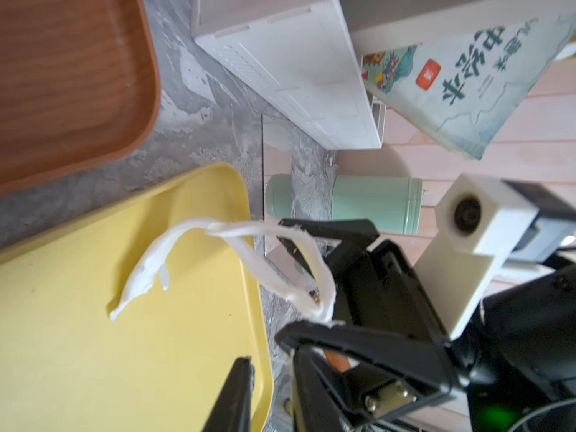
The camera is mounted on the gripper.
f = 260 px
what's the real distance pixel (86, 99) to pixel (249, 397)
0.126 metres
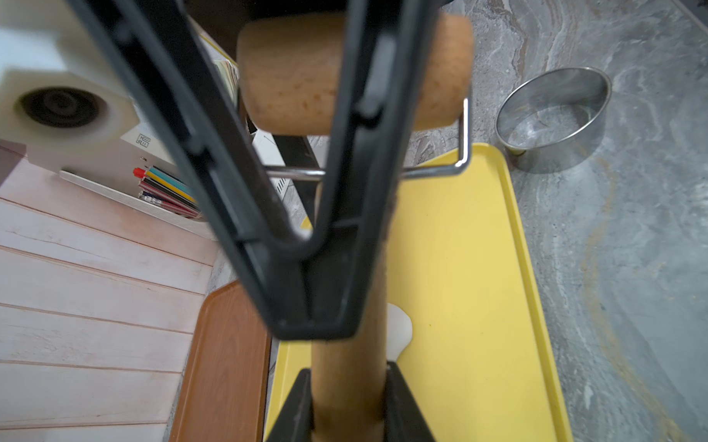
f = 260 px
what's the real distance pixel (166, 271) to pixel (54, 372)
0.202 metres
